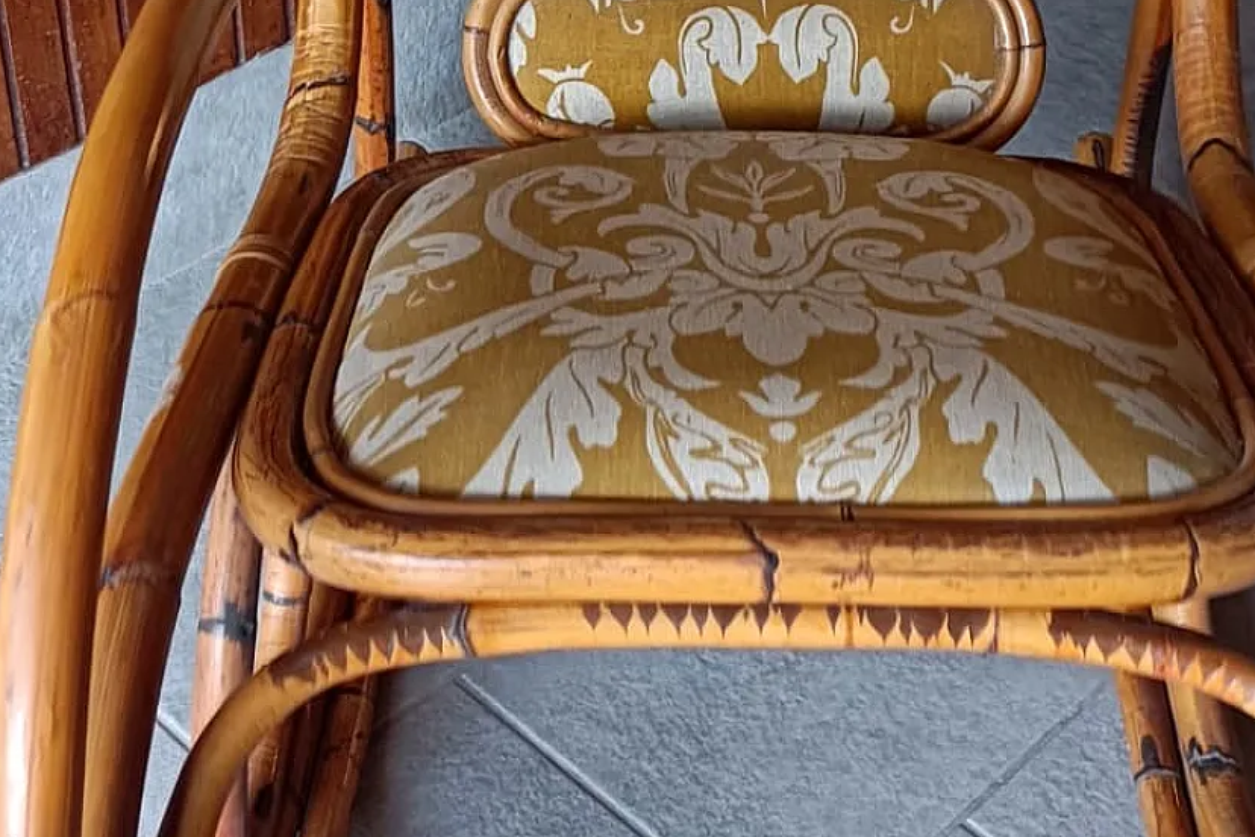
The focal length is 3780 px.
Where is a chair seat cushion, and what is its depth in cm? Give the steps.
Location: (773, 328)
Endpoints: (338, 310), (1208, 352)
Size in pixels = √((1208 − 338)² + (352 − 310)²) = 871 px
True size ≈ 40.6 cm
Depth = focal length × true size / size in pixels = 3780 × 40.6 / 871 = 176.2 cm
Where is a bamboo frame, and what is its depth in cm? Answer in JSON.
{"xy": [796, 584], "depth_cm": 167.5}
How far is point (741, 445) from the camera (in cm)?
169.8
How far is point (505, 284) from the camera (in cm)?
177.9
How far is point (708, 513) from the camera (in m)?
1.685
